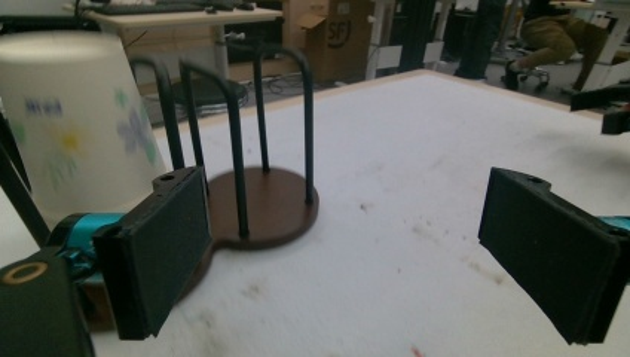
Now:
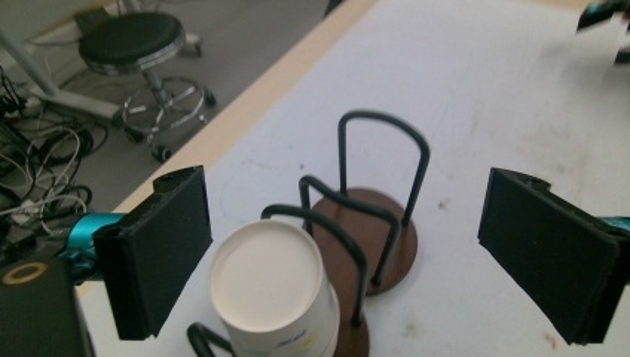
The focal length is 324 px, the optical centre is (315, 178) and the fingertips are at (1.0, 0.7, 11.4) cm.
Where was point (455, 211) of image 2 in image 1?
[374, 215]
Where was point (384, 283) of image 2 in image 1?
[252, 239]
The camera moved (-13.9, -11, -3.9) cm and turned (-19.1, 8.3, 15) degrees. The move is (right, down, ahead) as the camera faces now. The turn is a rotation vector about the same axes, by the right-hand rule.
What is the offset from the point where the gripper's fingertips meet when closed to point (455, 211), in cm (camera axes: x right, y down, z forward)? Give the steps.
In image 1: (374, 215)
Lens distortion: small
With the camera's turn undone = (374, 215) rotated by (19.1, -8.3, -15) degrees = (321, 96)
Parallax in x = 321 - 455 = -134 px
Pixels from centre = 321 - 315 = 6 px
Depth = (focal length · move right - pixels from centre · move ahead) / parallax = (324 · (-13.9) - 6 · (-3.9)) / (-134) = (-4503.6 - (-23.4)) / (-134) = -4480.2 / (-134) = 33.4 cm
Right of the camera = (x - centre x) · depth / focal length = (455 - 315) · 33.4 / 324 = 14.4 cm
Down from the camera = (y - centre y) · depth / focal length = (211 - 178) · 33.4 / 324 = 3.4 cm
Offset = (right, down, depth) - fingertips = (14.4, 3.4, 33.4) - (1.0, 0.7, 11.4) = (13.4, 2.7, 22.0) cm
If I closed now, would that point be between the fingertips? no
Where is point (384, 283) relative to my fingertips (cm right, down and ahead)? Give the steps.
In image 1: (252, 239)
Lens distortion: small
With the camera's turn undone = (252, 239) rotated by (19.1, -8.3, -15) degrees = (207, 152)
Parallax in x = 207 - 384 = -177 px
Pixels from centre = 207 - 315 = -108 px
Depth = (focal length · move right - pixels from centre · move ahead) / parallax = (324 · (-13.9) - (-108) · (-3.9)) / (-177) = (-4503.6 - 421.2) / (-177) = -4924.8 / (-177) = 27.8 cm
Right of the camera = (x - centre x) · depth / focal length = (384 - 315) · 27.8 / 324 = 5.9 cm
Down from the camera = (y - centre y) · depth / focal length = (283 - 178) · 27.8 / 324 = 9.0 cm
Offset = (right, down, depth) - fingertips = (5.9, 9.0, 27.8) - (1.0, 0.7, 11.4) = (4.9, 8.3, 16.4) cm
If I closed now, would that point be between the fingertips? no
